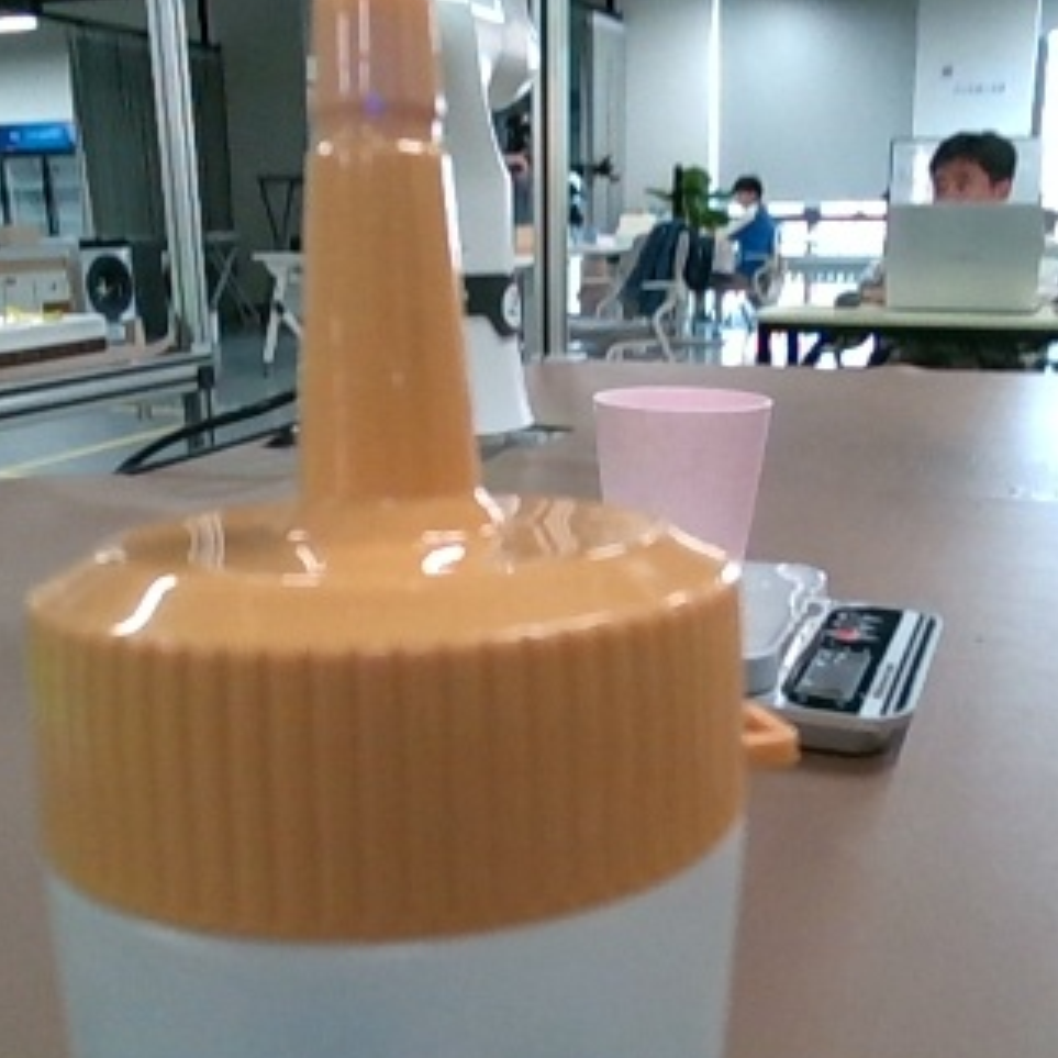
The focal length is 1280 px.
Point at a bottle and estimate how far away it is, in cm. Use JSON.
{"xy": [393, 733], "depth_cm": 7.6}
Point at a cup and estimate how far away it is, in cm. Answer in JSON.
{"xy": [680, 446], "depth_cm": 51.8}
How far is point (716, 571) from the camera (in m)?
0.092
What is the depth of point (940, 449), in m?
1.098
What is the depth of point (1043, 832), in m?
0.422
